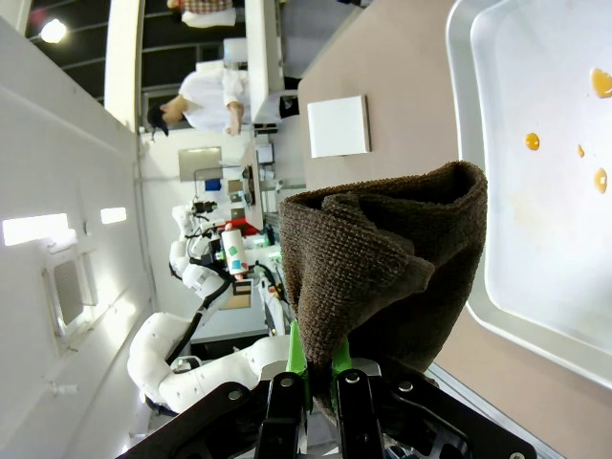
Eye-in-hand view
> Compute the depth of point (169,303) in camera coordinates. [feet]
19.6 ft
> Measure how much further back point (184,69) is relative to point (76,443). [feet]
12.4 ft
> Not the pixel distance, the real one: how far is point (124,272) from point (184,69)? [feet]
12.7 ft
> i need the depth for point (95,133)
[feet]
11.8 ft
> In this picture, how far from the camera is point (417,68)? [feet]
1.4 ft
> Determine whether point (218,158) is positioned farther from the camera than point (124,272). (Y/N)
Y
